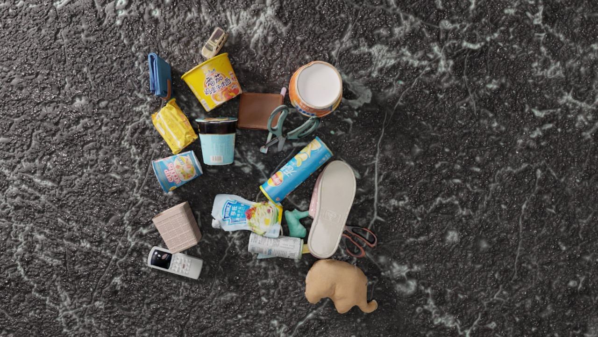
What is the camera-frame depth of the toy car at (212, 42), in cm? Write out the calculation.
Edges: (223, 30), (205, 57)
Actual span across the line of sight: about 9.0 cm
Span in the image = sqrt((223 - 205)^2 + (57 - 30)^2) = 32 px
Focal length: about 430 px
Depth = focal length * actual span / span in the image = 430 * 9.0 / 32 = 120.9 cm
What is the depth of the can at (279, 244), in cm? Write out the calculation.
Edges: (248, 242), (302, 249)
Actual span across the line of sight: about 14.8 cm
Span in the image = sqrt((302 - 248)^2 + (249 - 242)^2) = 54 px
Depth = focal length * actual span / span in the image = 430 * 14.8 / 54 = 117.9 cm
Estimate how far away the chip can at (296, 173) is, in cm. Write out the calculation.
Edges: (266, 197), (326, 144)
Actual span across the line of sight: about 21.6 cm
Span in the image = sqrt((326 - 266)^2 + (197 - 144)^2) = 80 px
Depth = focal length * actual span / span in the image = 430 * 21.6 / 80 = 116.1 cm
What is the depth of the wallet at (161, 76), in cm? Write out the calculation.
Edges: (156, 54), (159, 96)
Actual span across the line of sight: about 11.1 cm
Span in the image = sqrt((159 - 156)^2 + (96 - 54)^2) = 42 px
Depth = focal length * actual span / span in the image = 430 * 11.1 / 42 = 113.6 cm
